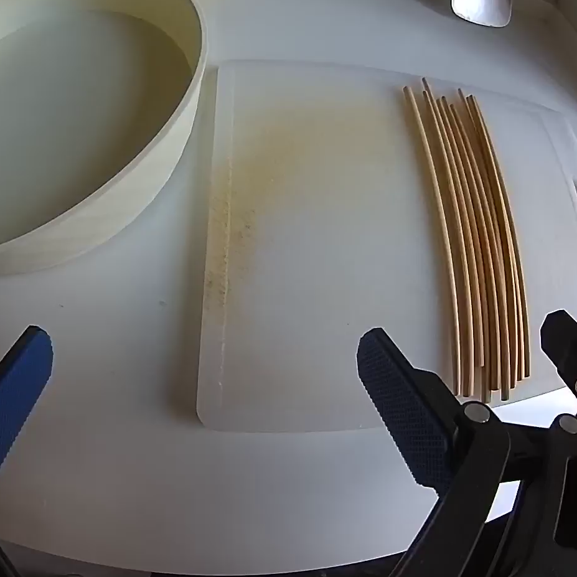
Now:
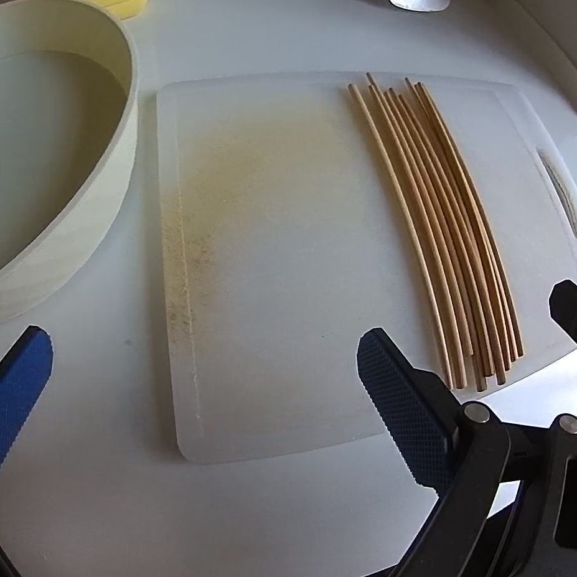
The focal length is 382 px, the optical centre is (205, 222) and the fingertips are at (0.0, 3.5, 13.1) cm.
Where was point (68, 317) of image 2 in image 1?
[108, 270]
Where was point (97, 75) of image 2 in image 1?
[162, 42]
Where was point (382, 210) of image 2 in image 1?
[419, 213]
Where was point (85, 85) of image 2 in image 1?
[149, 51]
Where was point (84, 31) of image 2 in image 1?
out of view
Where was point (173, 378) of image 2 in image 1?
[202, 344]
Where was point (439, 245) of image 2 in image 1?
[468, 256]
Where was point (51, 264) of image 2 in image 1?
[100, 219]
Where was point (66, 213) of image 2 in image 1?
[122, 176]
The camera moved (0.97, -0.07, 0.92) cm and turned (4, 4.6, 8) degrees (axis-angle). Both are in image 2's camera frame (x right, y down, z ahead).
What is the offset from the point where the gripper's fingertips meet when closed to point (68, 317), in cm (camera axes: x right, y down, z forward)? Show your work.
In image 1: (108, 270)
Lens distortion: too large to triangulate
Estimated depth: about 22.7 cm
Right of the camera: about -8.8 cm
Down from the camera: about 6.0 cm
Offset = (right, down, depth) - fingertips = (-8.8, 6.0, 22.7) - (0.0, 3.5, 13.1) = (-8.8, 2.5, 9.6) cm
Would closing now pinch that exact spot? no
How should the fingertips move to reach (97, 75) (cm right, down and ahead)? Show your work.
In image 1: (162, 42)
Lens distortion: too large to triangulate
Estimated depth: about 29.3 cm
Right of the camera: about -9.0 cm
Down from the camera: about -12.3 cm
Offset = (right, down, depth) - fingertips = (-9.0, -12.3, 29.3) - (0.0, 3.5, 13.1) = (-9.0, -15.8, 16.2) cm
Would closing now pinch that exact spot? no
